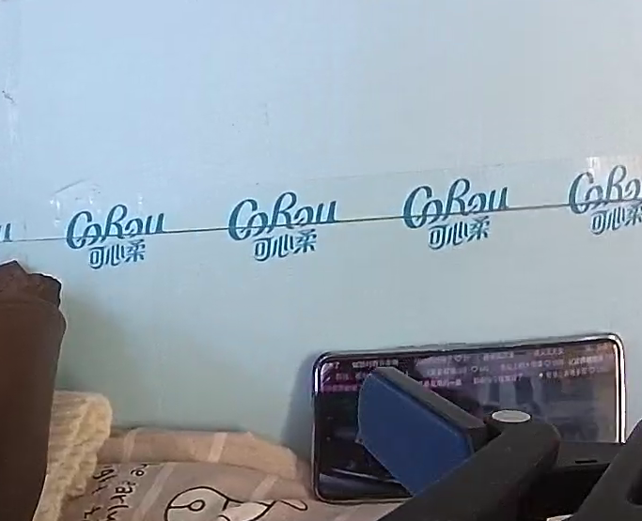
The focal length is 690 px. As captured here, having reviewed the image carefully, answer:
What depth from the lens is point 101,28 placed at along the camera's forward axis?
33.9 cm

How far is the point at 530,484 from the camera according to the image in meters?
0.087

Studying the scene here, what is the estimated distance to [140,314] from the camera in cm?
35.5

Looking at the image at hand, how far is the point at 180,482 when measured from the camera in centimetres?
31.6

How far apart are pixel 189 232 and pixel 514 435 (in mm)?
274

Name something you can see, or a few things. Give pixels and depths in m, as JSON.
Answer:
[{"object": "printed cloth", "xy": [210, 510], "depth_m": 0.296}, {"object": "large blue carton", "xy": [368, 144], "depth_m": 0.342}]

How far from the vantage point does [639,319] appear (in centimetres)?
34.7

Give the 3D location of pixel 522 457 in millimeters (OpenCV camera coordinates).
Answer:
(28, 26, 89)

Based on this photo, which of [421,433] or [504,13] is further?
[504,13]

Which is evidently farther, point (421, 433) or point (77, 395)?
point (77, 395)

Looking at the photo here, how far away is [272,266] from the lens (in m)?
0.350

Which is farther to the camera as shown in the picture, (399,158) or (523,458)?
(399,158)

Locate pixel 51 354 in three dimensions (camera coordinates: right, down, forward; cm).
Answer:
(-11.2, 4.1, 27.8)

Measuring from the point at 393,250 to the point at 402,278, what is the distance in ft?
0.048

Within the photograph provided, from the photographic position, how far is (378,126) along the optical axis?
0.341m

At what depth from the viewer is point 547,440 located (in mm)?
93

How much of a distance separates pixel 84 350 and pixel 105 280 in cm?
4.1

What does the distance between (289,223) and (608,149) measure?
0.561 ft
